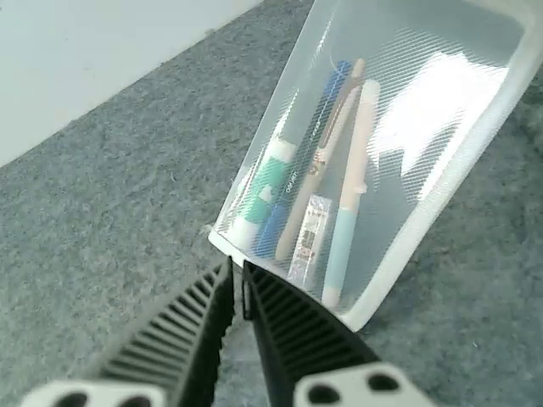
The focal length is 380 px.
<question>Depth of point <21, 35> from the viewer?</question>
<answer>~37.9 cm.</answer>
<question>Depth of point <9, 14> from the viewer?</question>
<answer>~36.3 cm.</answer>
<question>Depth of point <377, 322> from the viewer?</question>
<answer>~24.5 cm.</answer>
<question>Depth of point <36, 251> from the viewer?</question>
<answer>~35.3 cm.</answer>
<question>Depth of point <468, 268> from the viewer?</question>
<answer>~24.7 cm.</answer>
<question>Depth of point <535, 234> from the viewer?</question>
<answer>~24.7 cm.</answer>
